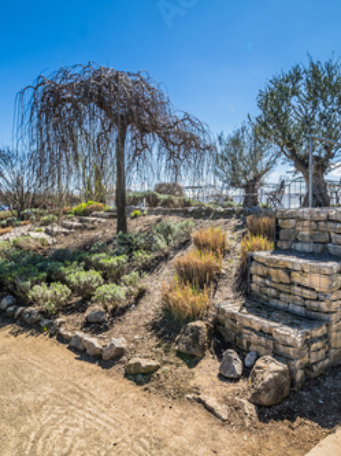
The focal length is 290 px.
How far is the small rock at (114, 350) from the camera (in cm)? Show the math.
Edge pixels: (102, 348), (126, 348)
True span ~ 27.2 cm
Span in pixels = 126 - 102 = 24 px
Distance = focal length * true span / span in pixels = 290 * 27.2 / 24 = 328.7 cm
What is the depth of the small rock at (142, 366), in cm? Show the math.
Edge pixels: (125, 366), (160, 366)
True span ~ 36.3 cm
Span in pixels = 160 - 125 = 35 px
Distance = focal length * true span / span in pixels = 290 * 36.3 / 35 = 300.8 cm
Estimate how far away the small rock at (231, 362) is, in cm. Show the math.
Edge pixels: (231, 348), (231, 379)
True span ~ 30.6 cm
Span in pixels = 379 - 348 = 31 px
Distance = focal length * true span / span in pixels = 290 * 30.6 / 31 = 286.3 cm
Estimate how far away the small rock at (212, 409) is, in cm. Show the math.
Edge pixels: (195, 396), (228, 418)
True span ~ 34.2 cm
Span in pixels = sqrt((228 - 195)**2 + (418 - 396)**2) = 40 px
Distance = focal length * true span / span in pixels = 290 * 34.2 / 40 = 247.9 cm
